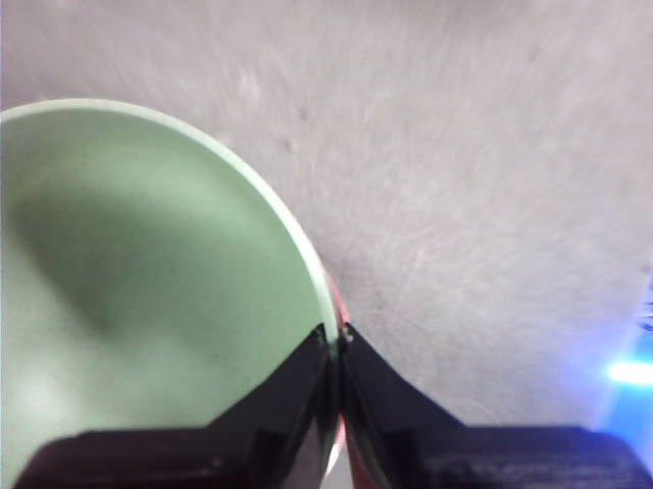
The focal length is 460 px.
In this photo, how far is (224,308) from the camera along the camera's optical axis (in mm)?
168

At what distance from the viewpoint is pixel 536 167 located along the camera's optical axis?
0.31 meters

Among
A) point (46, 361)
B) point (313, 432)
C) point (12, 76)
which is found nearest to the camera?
point (313, 432)

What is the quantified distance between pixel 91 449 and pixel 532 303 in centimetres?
29.0

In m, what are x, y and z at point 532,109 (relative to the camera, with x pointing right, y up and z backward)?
(0.135, 0.093, -0.318)

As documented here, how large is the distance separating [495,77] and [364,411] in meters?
0.30

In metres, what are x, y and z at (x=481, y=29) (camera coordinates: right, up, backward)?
(0.103, 0.151, -0.326)

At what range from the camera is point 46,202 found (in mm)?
155

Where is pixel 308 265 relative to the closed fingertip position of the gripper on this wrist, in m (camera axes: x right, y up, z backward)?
(-0.007, 0.021, 0.010)

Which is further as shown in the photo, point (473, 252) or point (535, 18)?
point (535, 18)

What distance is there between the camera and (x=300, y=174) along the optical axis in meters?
0.31

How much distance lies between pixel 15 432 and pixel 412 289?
216mm

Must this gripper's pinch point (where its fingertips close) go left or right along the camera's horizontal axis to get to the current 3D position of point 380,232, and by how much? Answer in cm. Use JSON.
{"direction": "right", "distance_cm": 3.0}

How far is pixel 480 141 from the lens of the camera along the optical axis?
31.4 cm

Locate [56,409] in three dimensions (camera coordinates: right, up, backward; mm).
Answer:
(-99, -59, -166)

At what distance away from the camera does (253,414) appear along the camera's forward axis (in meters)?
0.08

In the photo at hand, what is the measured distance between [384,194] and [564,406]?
0.577 feet

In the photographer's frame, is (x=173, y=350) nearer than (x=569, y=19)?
Yes

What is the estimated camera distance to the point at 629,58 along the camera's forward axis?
0.32m

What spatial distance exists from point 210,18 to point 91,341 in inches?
9.67

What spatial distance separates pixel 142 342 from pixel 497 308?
216mm

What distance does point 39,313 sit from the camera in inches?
6.55

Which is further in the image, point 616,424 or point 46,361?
point 616,424

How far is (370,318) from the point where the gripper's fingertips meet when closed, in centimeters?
16.7

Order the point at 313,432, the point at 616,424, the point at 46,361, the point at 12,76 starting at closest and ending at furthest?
the point at 313,432, the point at 46,361, the point at 616,424, the point at 12,76

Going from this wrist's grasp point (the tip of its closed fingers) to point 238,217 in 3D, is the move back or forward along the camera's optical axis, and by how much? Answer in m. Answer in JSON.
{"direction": "forward", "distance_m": 0.022}

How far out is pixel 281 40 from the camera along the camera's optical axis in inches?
12.66
